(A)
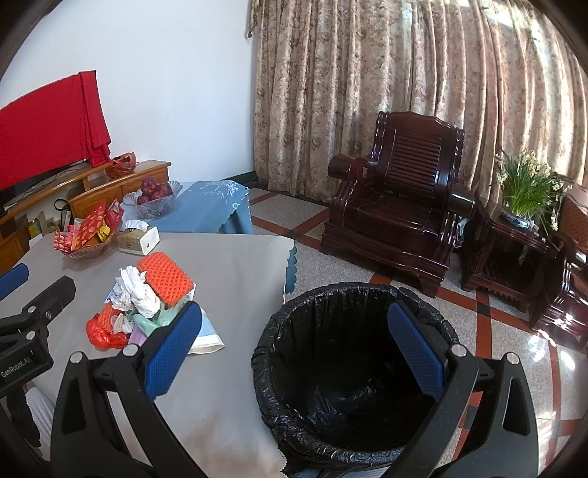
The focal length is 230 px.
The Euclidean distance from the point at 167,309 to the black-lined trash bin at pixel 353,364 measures 15.6 in.
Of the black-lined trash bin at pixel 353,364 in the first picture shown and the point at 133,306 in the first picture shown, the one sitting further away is the black-lined trash bin at pixel 353,364 in the first picture shown.
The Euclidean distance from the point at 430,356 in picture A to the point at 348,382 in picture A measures 17.5 in.
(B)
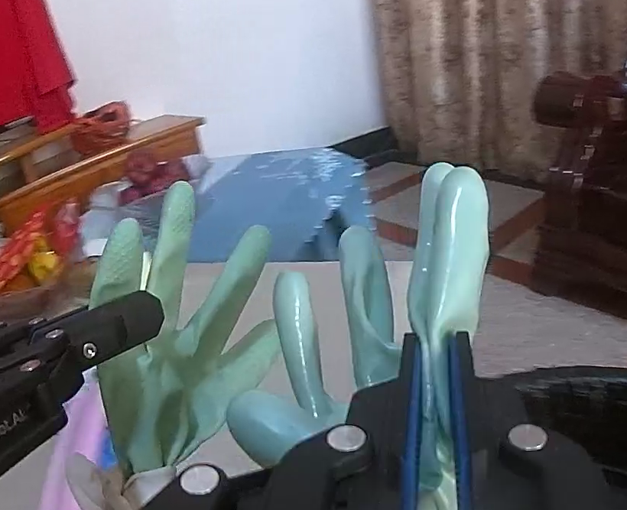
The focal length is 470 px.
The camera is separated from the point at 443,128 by 87.8 in.
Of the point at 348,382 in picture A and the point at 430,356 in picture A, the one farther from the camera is the point at 348,382 in picture A.
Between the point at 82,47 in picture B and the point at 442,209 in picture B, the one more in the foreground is the point at 442,209 in picture B.
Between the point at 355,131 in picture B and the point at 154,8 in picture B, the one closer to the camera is the point at 154,8 in picture B.
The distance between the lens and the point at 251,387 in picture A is 10.5 in.
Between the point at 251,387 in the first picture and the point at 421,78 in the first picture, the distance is 79.0 in.
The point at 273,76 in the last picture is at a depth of 86.7 in.
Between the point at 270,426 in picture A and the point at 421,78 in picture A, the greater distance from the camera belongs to the point at 421,78 in picture A.
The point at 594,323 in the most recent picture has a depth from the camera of 41.2 in.
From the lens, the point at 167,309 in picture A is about 12.9 in away.
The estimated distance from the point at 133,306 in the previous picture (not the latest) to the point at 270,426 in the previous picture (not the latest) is 11.8 in.
